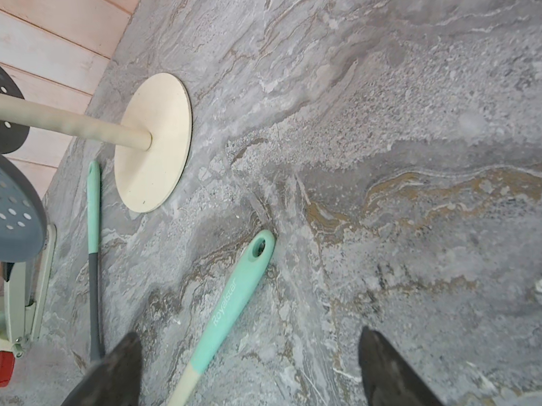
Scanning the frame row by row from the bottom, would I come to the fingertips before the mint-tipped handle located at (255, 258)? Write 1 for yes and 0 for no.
1
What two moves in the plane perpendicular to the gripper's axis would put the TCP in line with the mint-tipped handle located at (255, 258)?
left by 0.1 centimetres and down by 6.5 centimetres
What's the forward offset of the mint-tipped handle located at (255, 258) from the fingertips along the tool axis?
10.9 centimetres
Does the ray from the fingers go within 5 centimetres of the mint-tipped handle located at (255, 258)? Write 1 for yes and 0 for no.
0
